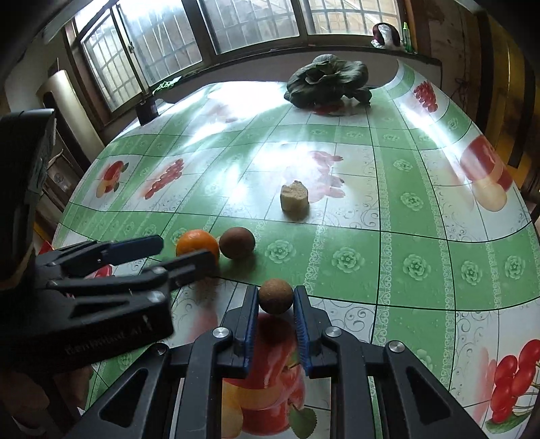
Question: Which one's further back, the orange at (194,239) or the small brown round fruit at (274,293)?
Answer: orange

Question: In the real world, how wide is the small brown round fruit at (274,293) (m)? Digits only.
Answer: 0.02

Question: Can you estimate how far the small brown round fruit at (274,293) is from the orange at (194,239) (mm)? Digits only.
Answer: 73

